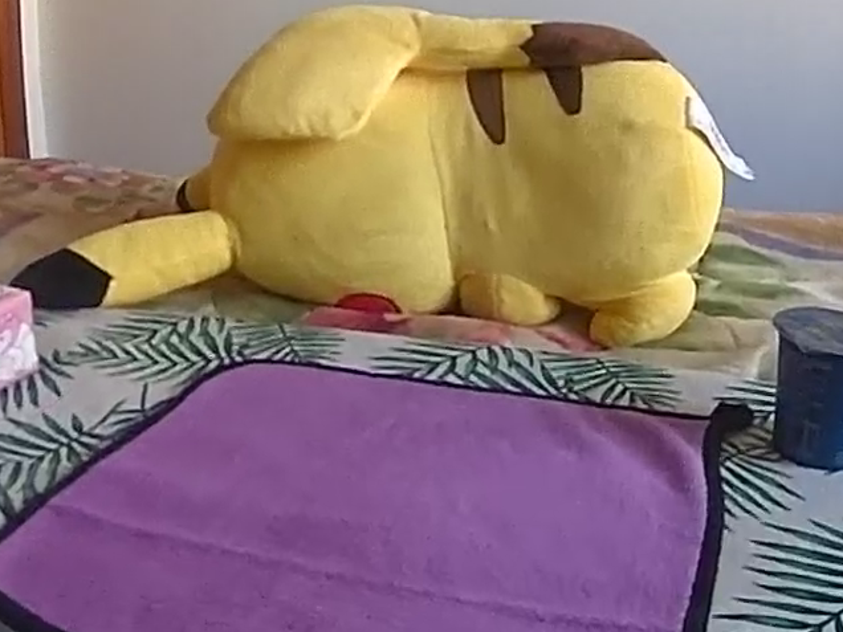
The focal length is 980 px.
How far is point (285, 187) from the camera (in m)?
0.650
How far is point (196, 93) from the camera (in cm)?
173.9
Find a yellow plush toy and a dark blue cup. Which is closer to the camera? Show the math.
Yellow plush toy: at (506, 171), depth ≈ 65.3 cm
Dark blue cup: at (838, 357), depth ≈ 44.2 cm
Depths: 44.2 < 65.3
Answer: dark blue cup
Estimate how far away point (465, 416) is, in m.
0.493
